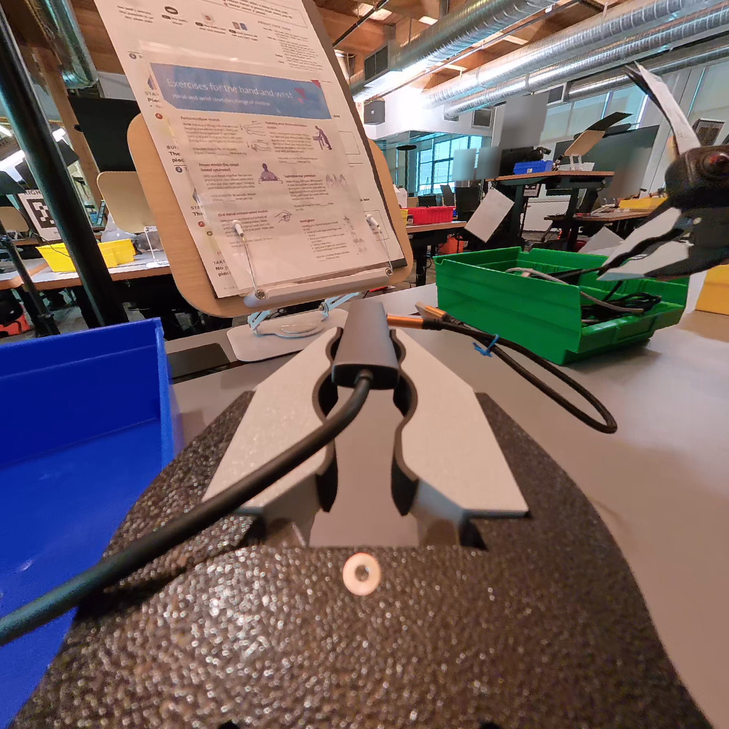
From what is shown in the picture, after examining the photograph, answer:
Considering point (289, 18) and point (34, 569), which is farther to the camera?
point (289, 18)

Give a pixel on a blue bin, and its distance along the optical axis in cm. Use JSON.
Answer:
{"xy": [79, 394], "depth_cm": 28.2}

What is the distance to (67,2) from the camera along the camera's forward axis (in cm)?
287.8

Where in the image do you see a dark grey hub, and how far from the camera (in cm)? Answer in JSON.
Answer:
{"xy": [365, 349], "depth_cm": 11.0}

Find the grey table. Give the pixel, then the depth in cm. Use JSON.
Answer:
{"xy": [650, 434], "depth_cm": 27.1}

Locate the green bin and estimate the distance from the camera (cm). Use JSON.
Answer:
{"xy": [513, 292], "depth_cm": 41.1}

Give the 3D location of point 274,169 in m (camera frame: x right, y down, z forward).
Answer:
(-0.115, -0.251, 0.393)

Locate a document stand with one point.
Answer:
(155, 220)

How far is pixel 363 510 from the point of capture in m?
0.216

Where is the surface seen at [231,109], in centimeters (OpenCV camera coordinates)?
(-16.2, -31.1, 37.3)

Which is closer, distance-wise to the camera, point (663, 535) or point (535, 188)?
point (663, 535)

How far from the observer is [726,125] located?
469.3cm

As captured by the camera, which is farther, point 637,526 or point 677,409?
point 677,409

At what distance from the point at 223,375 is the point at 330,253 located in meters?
0.216

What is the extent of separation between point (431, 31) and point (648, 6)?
2.656 metres

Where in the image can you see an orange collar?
(406, 321)

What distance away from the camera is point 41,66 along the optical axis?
156.66 inches

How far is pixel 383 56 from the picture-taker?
14.379ft

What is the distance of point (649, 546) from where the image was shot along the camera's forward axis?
0.185 metres

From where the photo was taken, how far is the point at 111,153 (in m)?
1.149

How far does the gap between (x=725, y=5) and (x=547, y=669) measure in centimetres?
703.4

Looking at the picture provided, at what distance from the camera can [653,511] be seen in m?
0.205

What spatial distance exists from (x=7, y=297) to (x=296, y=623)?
98.32 inches
